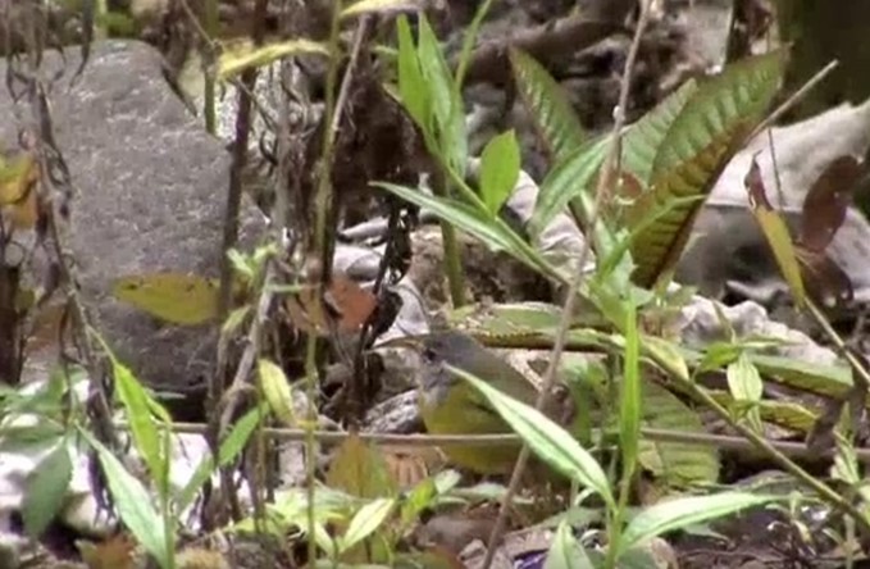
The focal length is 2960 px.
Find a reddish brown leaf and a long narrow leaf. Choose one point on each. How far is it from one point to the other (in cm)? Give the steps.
Reddish brown leaf: pixel (775, 233), depth ≈ 113.0 cm
Long narrow leaf: pixel (545, 438), depth ≈ 100.9 cm
Difference in the image plane ≈ 11.7 cm
Depth difference = 113.0 - 100.9 = 12.1 cm
Distance = sqrt(difference in the image plane^2 + depth difference^2) = sqrt(11.7^2 + 12.1^2) = 16.8 cm
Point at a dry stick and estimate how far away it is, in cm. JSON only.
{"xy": [793, 99], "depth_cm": 122.2}
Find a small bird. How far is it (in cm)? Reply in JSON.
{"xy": [465, 400], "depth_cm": 126.1}
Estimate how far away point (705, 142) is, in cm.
134.7
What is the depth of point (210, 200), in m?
1.66
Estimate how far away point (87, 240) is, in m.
1.63
